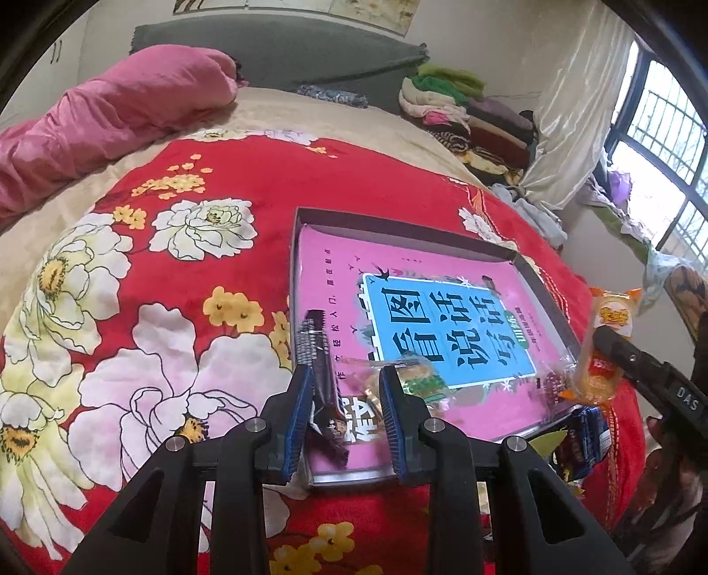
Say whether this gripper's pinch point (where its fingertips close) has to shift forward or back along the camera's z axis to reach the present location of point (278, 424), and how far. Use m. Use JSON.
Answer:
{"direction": "back", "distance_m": 0.050}

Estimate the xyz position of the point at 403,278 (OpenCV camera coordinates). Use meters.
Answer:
(0.052, -0.023, 0.257)

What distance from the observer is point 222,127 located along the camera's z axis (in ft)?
1.690

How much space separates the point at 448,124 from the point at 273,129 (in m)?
1.232

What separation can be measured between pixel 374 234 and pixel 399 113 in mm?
1819

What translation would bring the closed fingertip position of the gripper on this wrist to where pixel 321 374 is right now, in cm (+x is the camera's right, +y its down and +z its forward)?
(-1.3, 0.2, 0.7)

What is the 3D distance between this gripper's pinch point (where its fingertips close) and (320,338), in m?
0.034

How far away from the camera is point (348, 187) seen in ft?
1.204

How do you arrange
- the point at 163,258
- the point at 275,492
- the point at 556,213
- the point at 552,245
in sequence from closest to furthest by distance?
the point at 275,492, the point at 163,258, the point at 552,245, the point at 556,213

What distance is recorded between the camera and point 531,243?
0.448 meters

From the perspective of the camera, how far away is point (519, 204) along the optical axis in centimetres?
124.7

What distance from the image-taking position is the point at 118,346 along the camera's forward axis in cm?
13.7

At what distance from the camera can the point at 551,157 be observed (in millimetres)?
1154

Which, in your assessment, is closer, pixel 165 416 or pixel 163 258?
pixel 165 416

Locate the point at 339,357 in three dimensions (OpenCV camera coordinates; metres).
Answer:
(-0.006, 0.037, 0.181)

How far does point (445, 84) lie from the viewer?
120.6 cm

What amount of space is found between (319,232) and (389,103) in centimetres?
185.9

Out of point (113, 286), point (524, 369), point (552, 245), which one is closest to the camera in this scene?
point (113, 286)

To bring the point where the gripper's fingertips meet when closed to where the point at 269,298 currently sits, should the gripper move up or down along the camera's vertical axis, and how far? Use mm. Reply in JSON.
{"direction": "up", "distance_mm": 38}

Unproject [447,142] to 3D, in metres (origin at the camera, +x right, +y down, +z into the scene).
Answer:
(0.564, -0.917, 1.296)

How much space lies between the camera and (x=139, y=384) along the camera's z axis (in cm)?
13.1

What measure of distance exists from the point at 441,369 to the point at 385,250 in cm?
13.7

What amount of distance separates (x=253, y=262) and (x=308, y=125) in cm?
62.9

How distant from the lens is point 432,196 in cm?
44.3

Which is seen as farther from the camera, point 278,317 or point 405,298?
point 405,298

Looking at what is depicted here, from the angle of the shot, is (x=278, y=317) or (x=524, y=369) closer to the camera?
(x=278, y=317)

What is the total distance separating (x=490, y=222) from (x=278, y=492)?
55.0cm
